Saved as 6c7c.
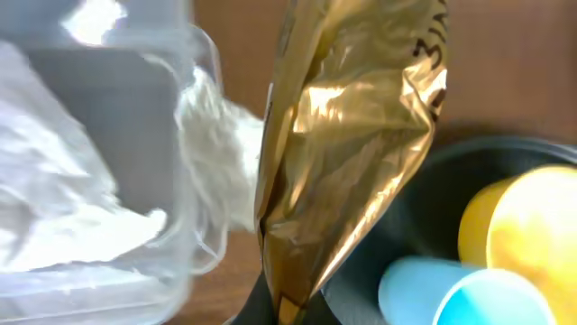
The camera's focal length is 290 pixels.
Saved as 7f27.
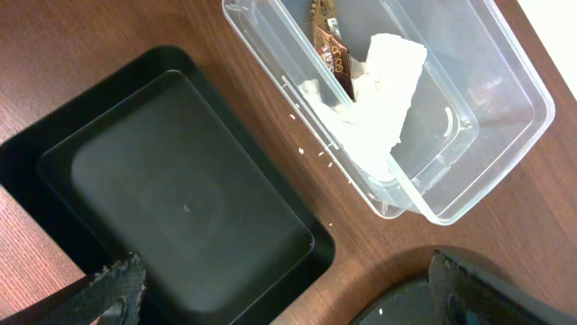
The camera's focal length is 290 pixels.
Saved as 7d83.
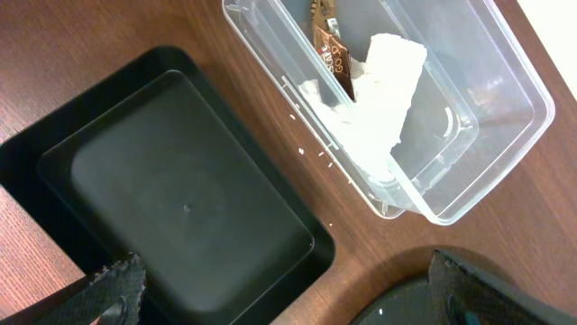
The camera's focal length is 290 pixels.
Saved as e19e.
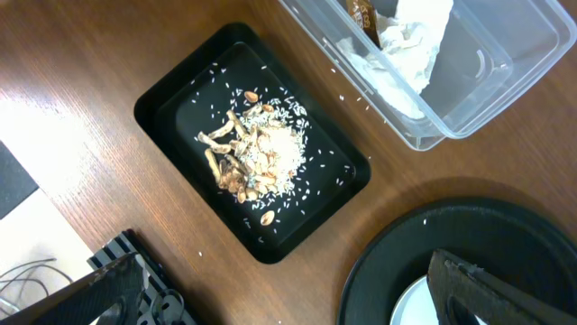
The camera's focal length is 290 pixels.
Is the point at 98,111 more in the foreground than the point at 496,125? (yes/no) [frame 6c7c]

yes

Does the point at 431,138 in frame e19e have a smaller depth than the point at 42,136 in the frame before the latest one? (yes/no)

no

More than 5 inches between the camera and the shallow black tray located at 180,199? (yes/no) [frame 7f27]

yes

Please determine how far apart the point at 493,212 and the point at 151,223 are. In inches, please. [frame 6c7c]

approx. 9.4 inches

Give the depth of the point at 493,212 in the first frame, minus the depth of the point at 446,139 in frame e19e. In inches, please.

-8.3 inches

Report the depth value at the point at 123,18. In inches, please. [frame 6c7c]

approx. 8.6 inches

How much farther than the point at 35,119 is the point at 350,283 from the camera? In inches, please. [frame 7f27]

approx. 2.6 inches

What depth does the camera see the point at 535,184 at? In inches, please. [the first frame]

approx. 8.5 inches

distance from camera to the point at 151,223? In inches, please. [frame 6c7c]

approx. 8.2 inches

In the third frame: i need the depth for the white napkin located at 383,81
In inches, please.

approx. 13.1 inches

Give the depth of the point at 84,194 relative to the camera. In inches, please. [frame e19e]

approx. 15.8 inches

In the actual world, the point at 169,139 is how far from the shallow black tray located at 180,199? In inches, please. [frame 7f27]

approx. 2.5 inches

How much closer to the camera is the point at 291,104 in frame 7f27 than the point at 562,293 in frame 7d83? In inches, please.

3.3 inches

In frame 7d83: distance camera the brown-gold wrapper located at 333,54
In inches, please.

approx. 12.0 inches

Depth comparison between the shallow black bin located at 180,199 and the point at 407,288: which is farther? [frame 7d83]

the point at 407,288

